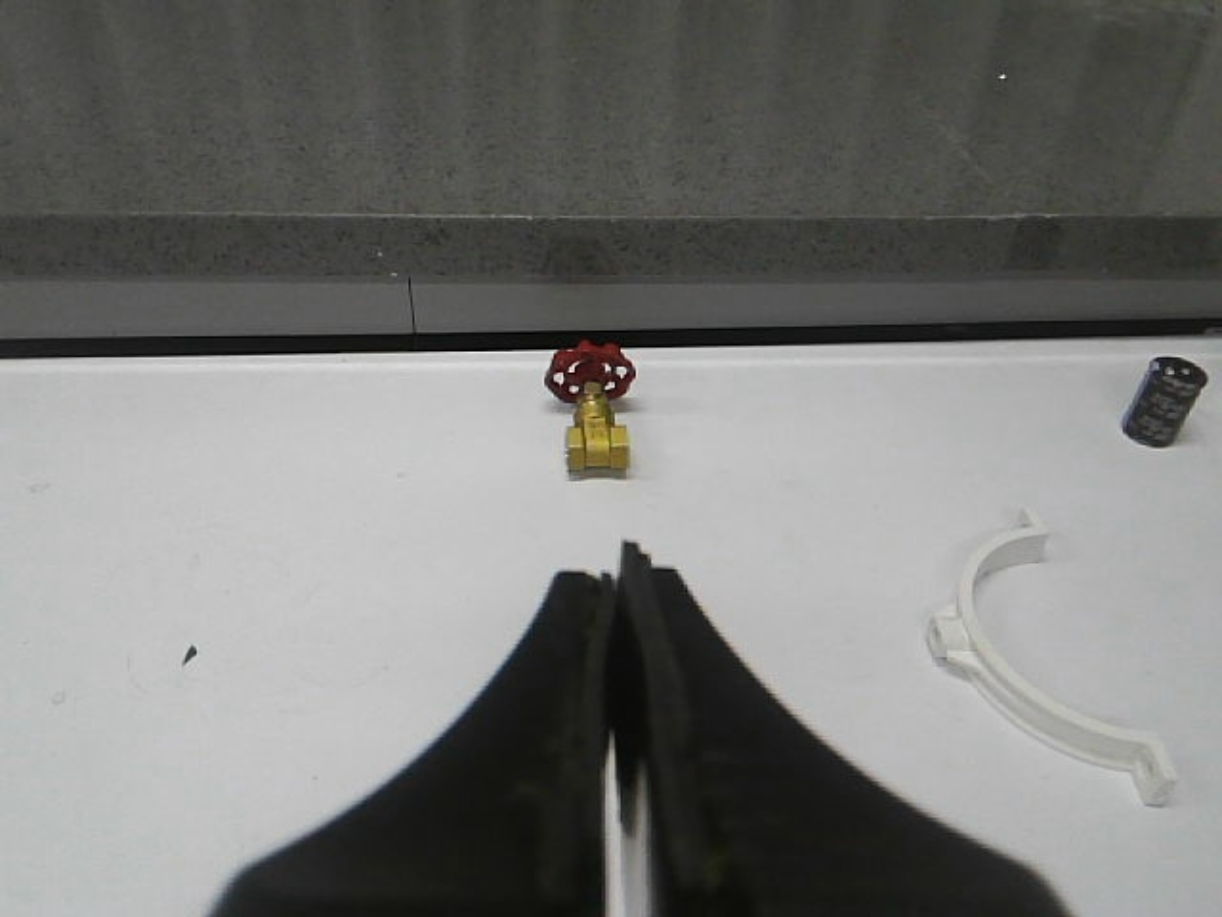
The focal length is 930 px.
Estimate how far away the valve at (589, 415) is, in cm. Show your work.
Actual span: about 7.1 cm
Edges: (589, 342), (589, 469)
Span in pixels = 469 - 342 = 127 px
Depth = focal length * actual span / span in pixels = 930 * 7.1 / 127 = 52.0 cm
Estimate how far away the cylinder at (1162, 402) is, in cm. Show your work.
Actual span: about 5.3 cm
Edges: (1142, 443), (1184, 360)
Span in pixels = sqrt((1184 - 1142)^2 + (443 - 360)^2) = 93 px
Depth = focal length * actual span / span in pixels = 930 * 5.3 / 93 = 53.0 cm
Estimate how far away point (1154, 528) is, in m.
0.496
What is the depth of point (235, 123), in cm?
61.9
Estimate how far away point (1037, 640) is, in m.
0.436
